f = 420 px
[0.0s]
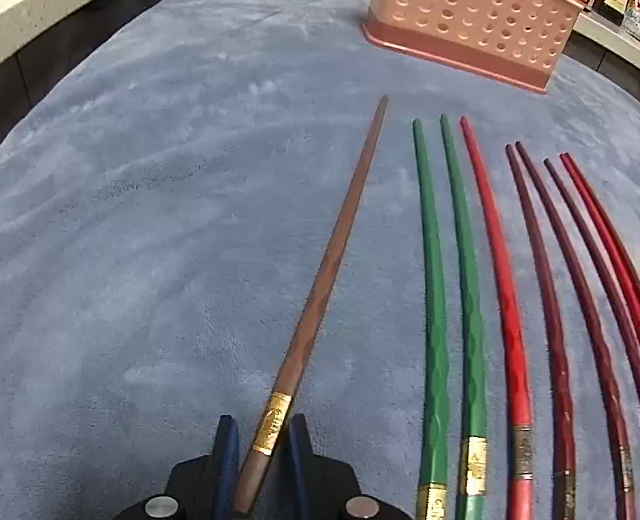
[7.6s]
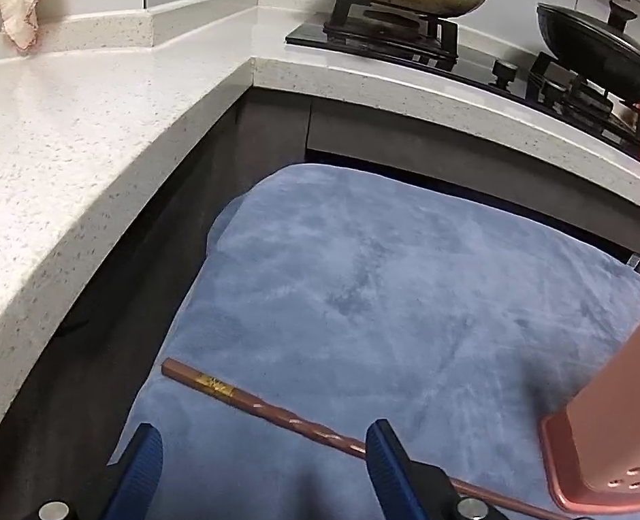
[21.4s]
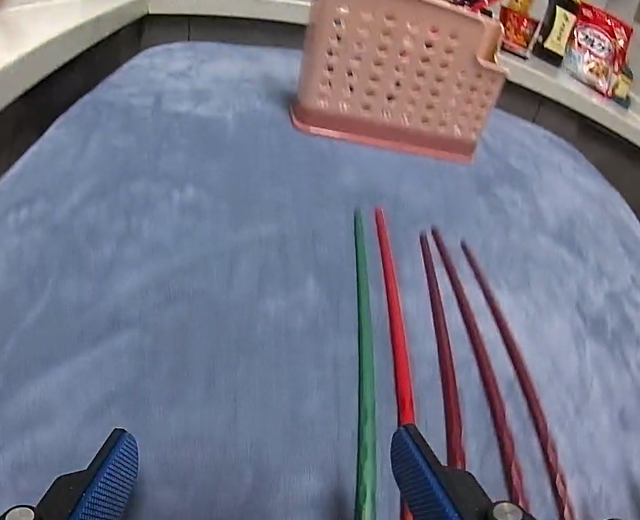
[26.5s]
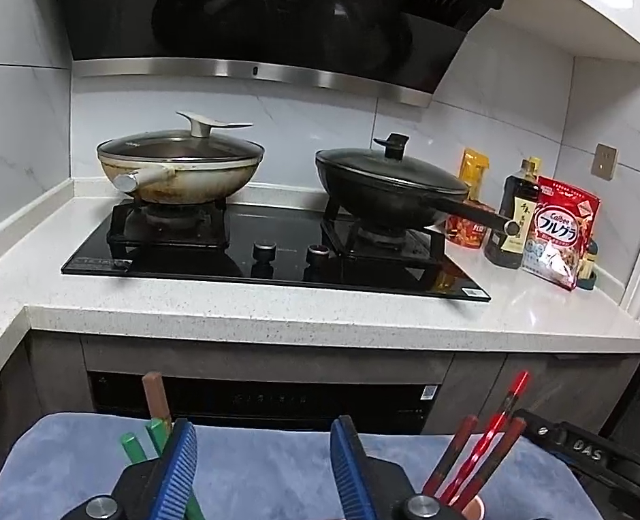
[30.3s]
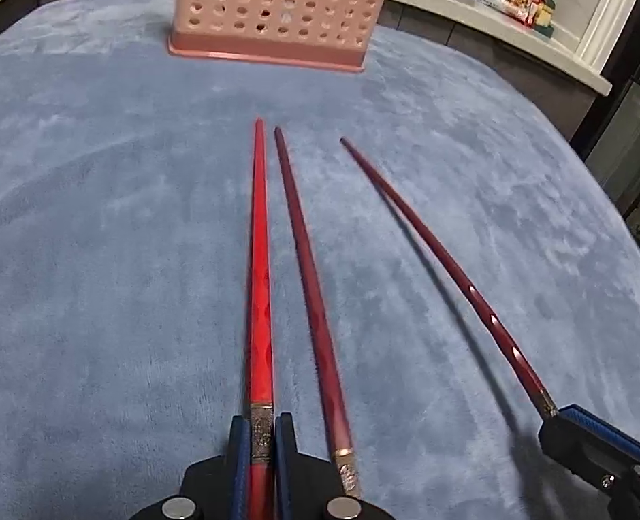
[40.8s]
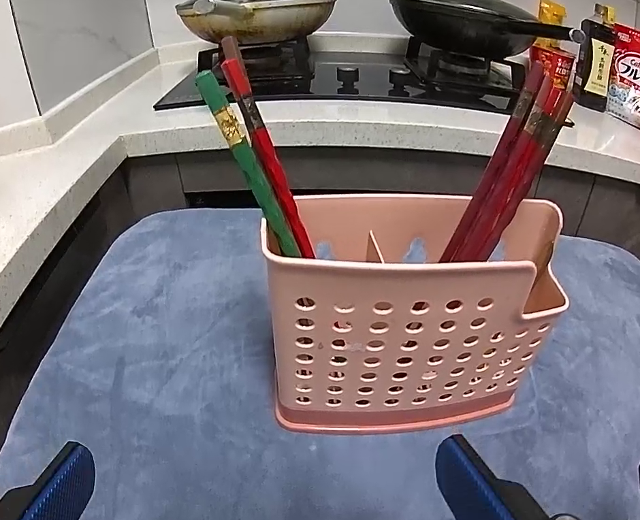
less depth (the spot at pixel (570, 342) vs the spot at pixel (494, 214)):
the spot at pixel (494, 214)
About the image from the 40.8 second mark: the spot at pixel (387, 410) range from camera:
26.0 centimetres
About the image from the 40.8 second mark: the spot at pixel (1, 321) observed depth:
31.2 centimetres
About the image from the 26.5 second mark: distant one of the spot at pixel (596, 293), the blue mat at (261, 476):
the spot at pixel (596, 293)
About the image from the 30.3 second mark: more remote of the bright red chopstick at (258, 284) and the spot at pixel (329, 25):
the spot at pixel (329, 25)
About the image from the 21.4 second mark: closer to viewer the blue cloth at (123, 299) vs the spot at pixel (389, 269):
the blue cloth at (123, 299)
